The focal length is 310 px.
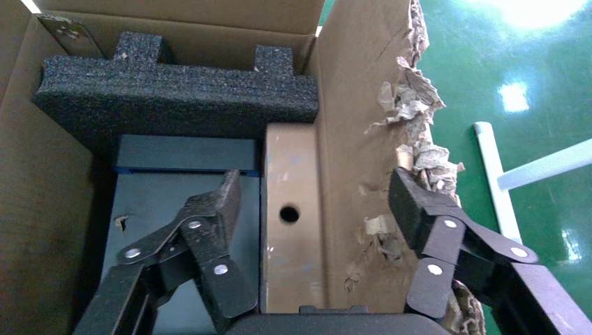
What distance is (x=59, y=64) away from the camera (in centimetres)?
28.1

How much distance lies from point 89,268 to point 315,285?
0.287 meters

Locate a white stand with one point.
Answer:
(492, 174)

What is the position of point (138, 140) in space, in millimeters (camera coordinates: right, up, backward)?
(-183, 35, -347)

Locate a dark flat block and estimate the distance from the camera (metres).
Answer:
(153,181), 0.359 metres

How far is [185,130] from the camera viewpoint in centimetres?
34.4

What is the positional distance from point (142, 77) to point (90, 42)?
8.9cm

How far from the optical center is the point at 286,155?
309 mm

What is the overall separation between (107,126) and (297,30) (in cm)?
23.3

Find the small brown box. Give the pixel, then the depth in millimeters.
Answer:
[290, 209], 297 millimeters

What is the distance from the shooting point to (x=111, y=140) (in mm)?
355

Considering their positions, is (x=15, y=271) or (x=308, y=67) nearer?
(x=15, y=271)

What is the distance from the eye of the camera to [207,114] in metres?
0.320

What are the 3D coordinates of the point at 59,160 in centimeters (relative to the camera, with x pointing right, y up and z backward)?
(-25.2, 1.1, -31.8)

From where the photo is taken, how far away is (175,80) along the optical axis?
300 mm

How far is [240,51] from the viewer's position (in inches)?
13.88

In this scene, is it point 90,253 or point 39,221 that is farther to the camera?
point 90,253

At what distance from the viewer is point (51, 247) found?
0.306m

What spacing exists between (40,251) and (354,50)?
0.346 metres
